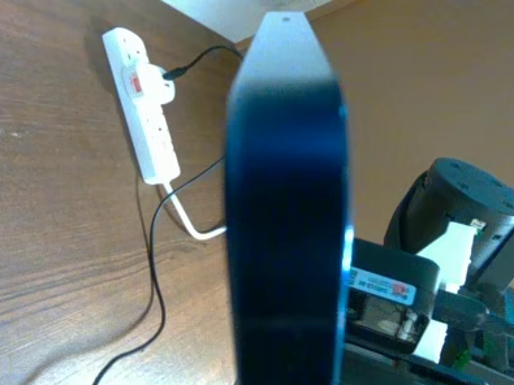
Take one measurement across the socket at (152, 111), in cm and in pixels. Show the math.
True size ≈ 20.3 cm
Edges: (129, 31), (171, 178)
Size in pixels = √((171 − 129)² + (178 − 31)²) = 153 px
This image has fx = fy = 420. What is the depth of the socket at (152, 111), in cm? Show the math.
Depth = focal length × true size ÷ size in pixels = 420 × 20.3 ÷ 153 = 55.7 cm
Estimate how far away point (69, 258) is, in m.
0.429
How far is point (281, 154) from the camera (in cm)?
4.4
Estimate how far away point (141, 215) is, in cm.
54.5
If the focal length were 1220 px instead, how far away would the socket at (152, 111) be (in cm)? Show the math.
Depth = focal length × true size ÷ size in pixels = 1220 × 20.3 ÷ 153 = 161.9 cm
